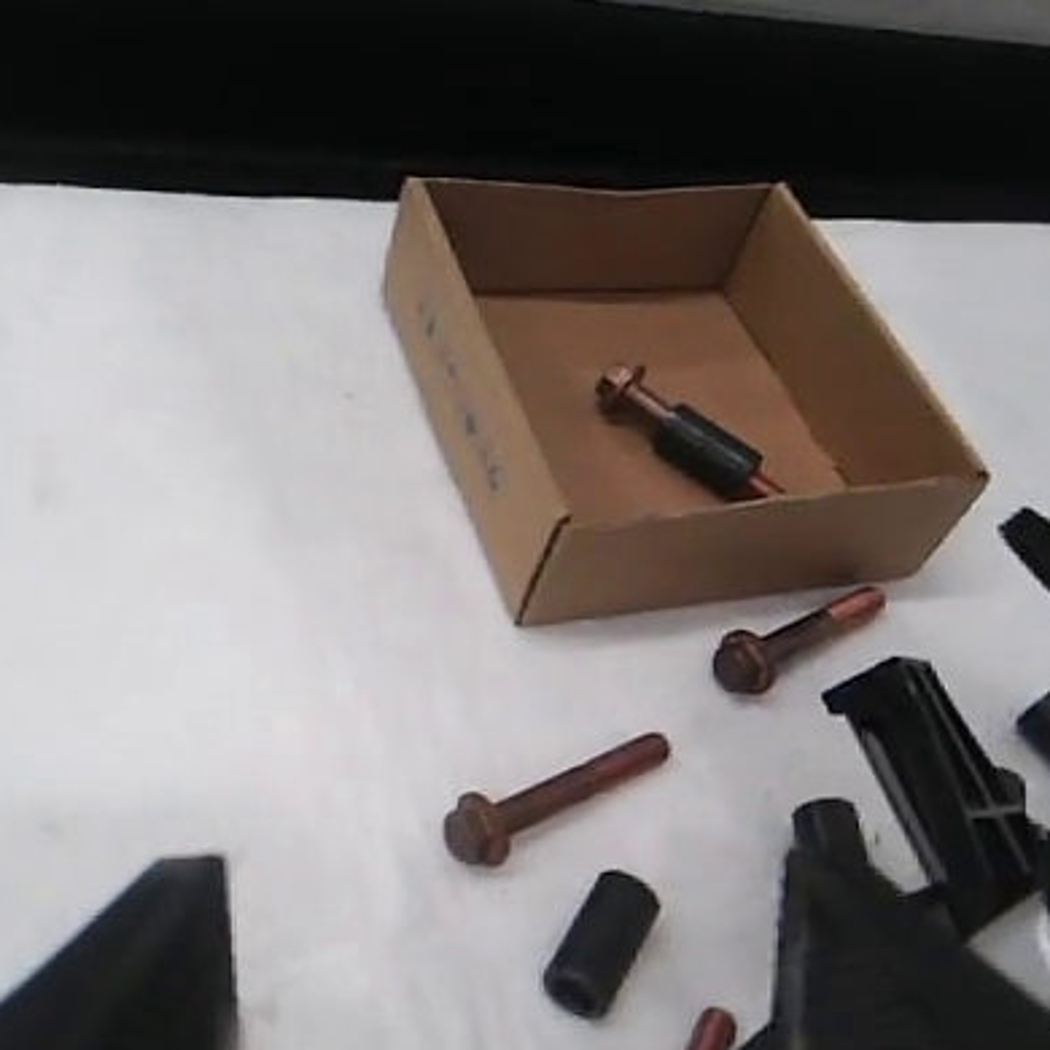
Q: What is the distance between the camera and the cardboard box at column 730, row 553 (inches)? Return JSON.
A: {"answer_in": 15.9}
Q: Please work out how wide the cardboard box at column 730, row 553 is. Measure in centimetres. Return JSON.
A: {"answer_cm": 16.0}
